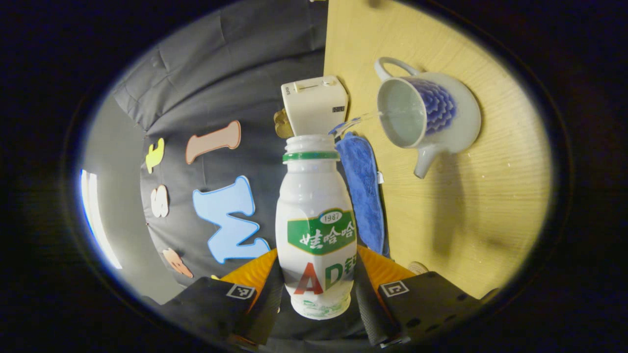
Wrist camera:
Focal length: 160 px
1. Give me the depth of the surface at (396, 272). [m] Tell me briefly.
0.076 m or so.
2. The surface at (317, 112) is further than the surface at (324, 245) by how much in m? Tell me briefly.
0.250 m, approximately.
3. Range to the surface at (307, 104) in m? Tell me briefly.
Its depth is about 0.308 m.
